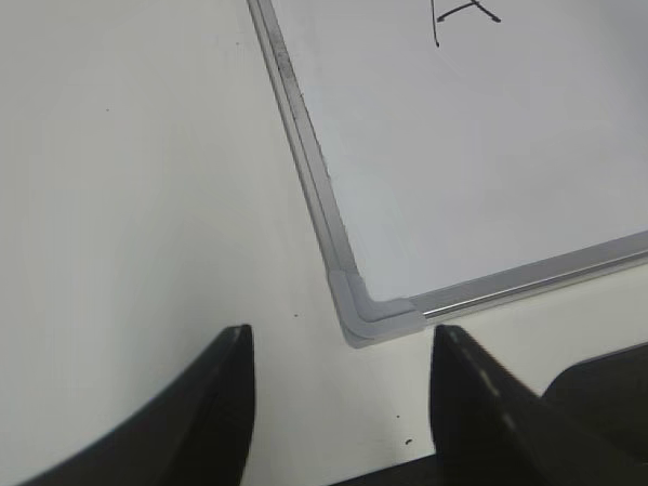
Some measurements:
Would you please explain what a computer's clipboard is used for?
A clipboard temporarily holds copied or cut data so that it can be pasted elsewhere.
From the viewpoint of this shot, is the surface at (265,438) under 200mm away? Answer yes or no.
no
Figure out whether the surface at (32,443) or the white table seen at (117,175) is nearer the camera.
the surface at (32,443)
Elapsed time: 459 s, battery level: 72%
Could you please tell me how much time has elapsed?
The elapsed time is 459 seconds.
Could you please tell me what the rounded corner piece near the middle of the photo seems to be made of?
It seems to be made of grey plastic.
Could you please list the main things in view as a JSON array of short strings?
["whiteboard with a grey frame", "white table", "black gripper fingers"]
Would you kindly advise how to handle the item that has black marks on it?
Please hold it by its edges so that the black marks don't get smudged.
